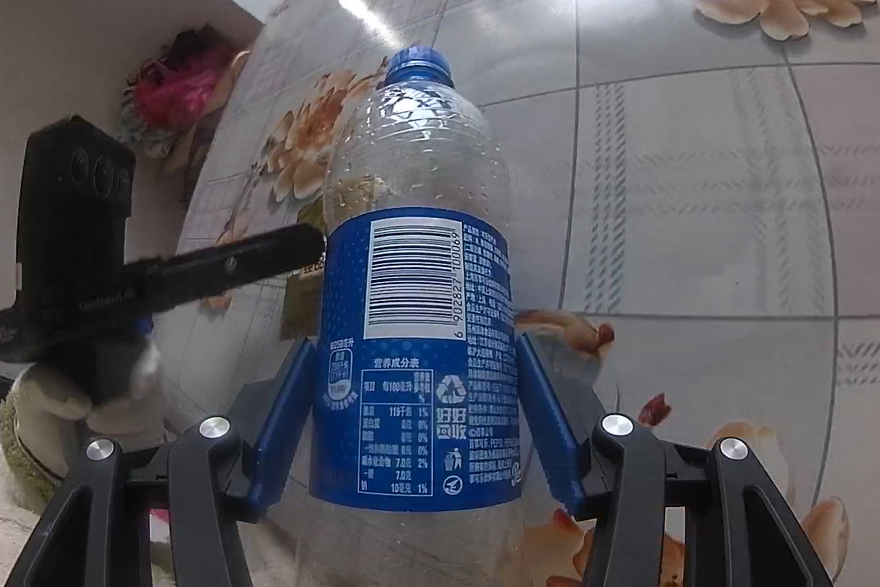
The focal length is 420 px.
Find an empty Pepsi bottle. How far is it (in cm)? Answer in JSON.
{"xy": [415, 312], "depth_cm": 9.8}
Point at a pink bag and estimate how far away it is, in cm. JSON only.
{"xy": [179, 82], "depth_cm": 101.7}
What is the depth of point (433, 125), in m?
0.13
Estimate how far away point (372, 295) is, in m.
0.10
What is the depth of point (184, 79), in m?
1.03
